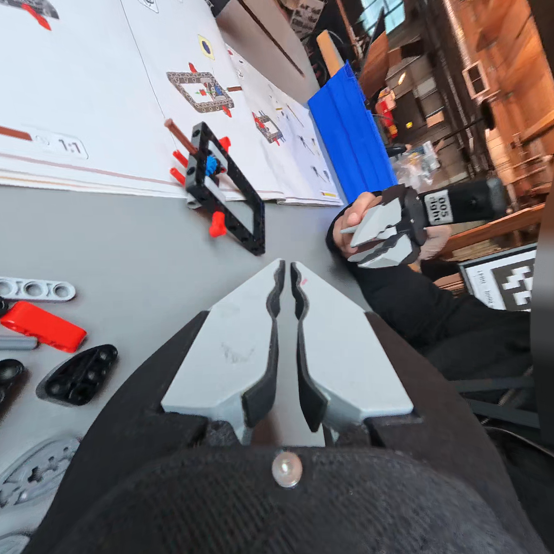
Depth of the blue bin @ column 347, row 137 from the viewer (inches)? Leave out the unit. 21.9
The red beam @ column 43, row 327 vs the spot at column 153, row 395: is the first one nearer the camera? No.
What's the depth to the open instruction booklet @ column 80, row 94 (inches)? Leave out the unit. 5.7
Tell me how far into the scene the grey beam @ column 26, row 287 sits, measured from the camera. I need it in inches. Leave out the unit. 3.9
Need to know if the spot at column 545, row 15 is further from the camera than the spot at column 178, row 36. Yes.
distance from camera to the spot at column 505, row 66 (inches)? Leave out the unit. 178.8
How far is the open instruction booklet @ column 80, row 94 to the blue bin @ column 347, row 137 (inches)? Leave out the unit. 20.6
